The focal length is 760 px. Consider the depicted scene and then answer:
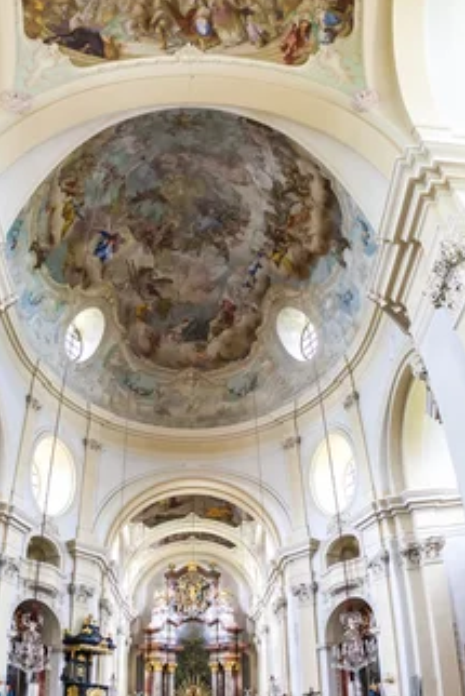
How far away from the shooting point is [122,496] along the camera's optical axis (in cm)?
2546

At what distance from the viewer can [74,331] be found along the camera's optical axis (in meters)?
23.3

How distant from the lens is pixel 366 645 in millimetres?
21192

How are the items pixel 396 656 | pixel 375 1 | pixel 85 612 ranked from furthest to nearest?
pixel 85 612, pixel 396 656, pixel 375 1

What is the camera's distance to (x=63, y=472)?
78.4 ft

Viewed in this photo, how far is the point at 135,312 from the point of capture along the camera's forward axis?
24.3 m

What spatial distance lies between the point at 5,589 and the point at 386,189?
44.4 feet

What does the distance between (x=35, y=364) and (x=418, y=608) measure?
1168cm

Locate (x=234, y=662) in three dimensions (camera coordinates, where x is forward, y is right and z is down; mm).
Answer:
(38250, 52, 15492)

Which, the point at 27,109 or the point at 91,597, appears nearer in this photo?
the point at 27,109

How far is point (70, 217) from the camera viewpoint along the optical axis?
19924 millimetres

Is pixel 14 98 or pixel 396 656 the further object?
pixel 396 656

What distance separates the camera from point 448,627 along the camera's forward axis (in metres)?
18.3

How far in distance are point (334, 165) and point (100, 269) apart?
8.89 meters

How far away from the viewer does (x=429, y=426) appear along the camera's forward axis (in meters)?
20.6

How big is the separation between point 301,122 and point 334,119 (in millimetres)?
853

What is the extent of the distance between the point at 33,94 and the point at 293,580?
56.0 ft

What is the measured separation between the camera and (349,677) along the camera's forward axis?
72.6 ft

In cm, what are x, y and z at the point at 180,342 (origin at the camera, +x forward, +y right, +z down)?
(2543, -175, -19)

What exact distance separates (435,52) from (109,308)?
13.0 metres

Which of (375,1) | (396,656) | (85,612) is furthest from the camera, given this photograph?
(85,612)

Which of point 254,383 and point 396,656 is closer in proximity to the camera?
point 396,656

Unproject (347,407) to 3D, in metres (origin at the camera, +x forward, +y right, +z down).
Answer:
(22.23, 3.26, 1.69)
